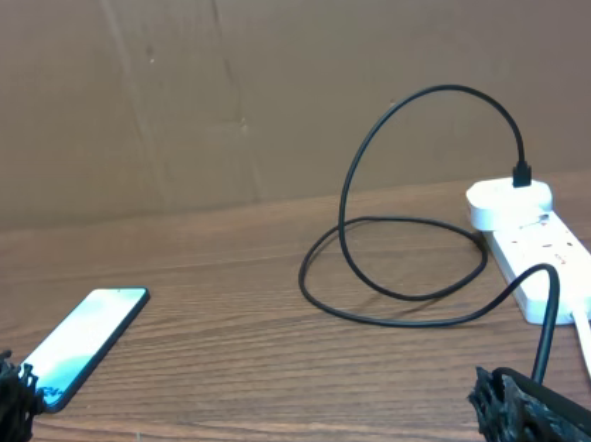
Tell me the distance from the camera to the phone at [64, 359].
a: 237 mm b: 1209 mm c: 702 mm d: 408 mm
d
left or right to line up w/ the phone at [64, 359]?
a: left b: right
a
